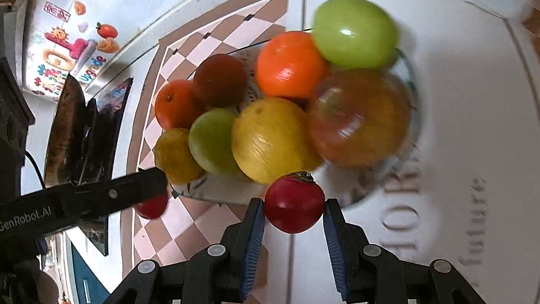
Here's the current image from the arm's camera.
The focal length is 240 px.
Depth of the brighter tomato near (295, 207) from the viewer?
11.4 centimetres
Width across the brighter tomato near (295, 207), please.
3.2 centimetres
